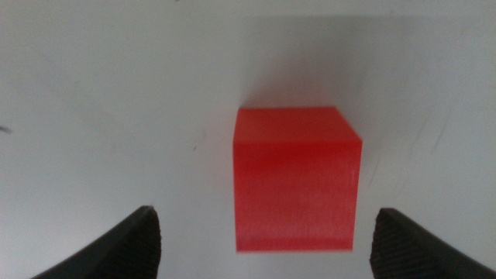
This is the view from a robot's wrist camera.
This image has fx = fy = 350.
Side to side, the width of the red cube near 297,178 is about 4.6 cm.
